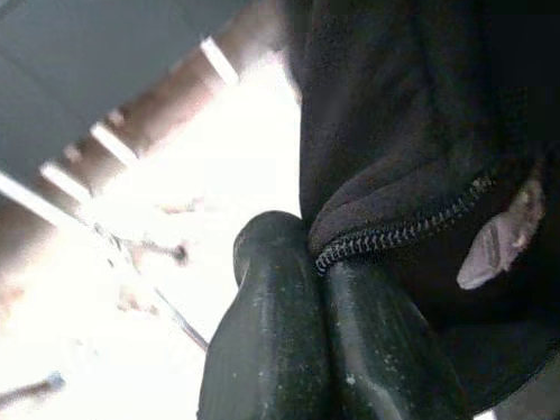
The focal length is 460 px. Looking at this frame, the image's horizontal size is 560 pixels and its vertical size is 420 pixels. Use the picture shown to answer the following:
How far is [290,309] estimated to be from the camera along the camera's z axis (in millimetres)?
64

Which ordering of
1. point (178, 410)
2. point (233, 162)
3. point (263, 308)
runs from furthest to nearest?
1. point (233, 162)
2. point (178, 410)
3. point (263, 308)

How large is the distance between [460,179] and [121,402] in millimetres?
930

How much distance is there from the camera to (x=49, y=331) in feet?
3.437

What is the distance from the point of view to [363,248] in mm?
74

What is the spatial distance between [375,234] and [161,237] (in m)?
1.038

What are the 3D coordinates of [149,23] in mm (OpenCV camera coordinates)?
(-278, -399, 966)

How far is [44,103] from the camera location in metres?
0.995

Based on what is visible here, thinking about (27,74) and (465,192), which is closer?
(465,192)

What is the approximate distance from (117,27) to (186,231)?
46.1 centimetres

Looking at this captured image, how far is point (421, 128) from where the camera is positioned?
0.079m

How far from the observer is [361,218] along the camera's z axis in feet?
0.247

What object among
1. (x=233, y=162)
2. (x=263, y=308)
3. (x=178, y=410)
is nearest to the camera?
(x=263, y=308)

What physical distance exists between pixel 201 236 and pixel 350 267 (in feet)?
3.153

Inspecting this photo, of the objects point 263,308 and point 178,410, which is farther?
point 178,410

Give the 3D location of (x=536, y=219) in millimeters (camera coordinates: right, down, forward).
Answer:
(62, 2, 109)

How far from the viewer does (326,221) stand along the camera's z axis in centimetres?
7.8

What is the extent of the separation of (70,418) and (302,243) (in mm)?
1000

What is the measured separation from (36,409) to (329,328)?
1089 mm

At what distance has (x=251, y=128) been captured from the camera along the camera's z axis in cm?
113.5

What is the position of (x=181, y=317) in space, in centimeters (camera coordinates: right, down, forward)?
(-18.6, 20.3, 85.2)

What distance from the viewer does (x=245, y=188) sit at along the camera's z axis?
1.032 meters
